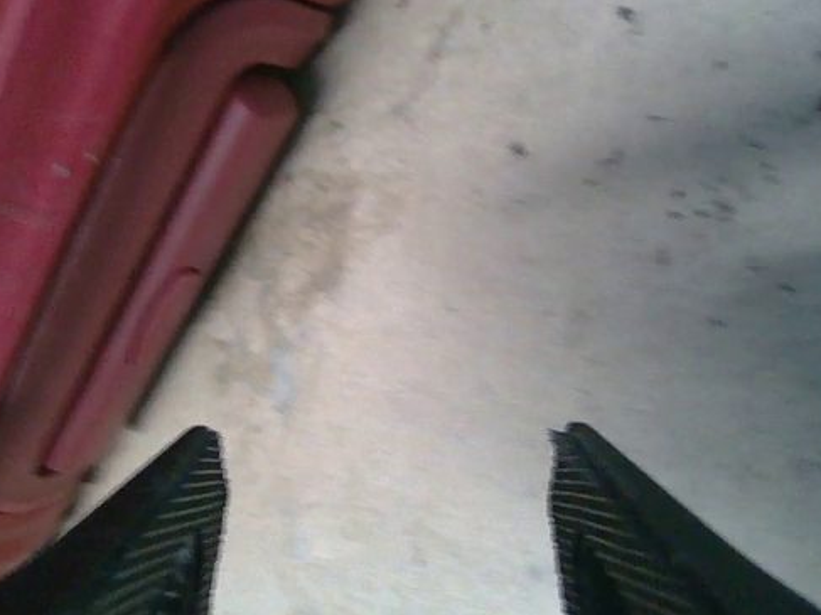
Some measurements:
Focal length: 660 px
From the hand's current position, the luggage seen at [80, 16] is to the left.
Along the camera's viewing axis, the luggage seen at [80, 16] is 13.0cm out.
